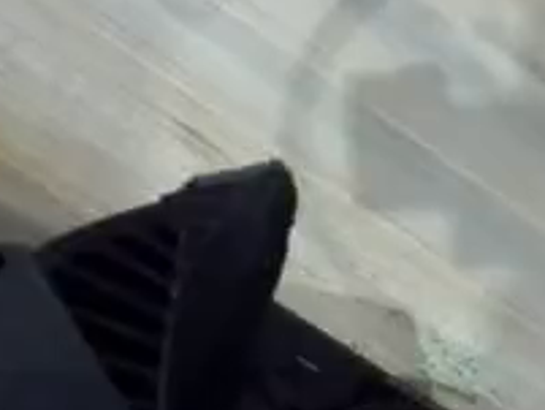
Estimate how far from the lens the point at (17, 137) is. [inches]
18.2 in
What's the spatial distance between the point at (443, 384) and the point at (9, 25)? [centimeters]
24.7 cm
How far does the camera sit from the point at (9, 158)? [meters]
0.467 m
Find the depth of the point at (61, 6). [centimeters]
44.3 cm
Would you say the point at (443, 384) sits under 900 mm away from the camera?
yep
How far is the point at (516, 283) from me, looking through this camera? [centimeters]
44.7 cm
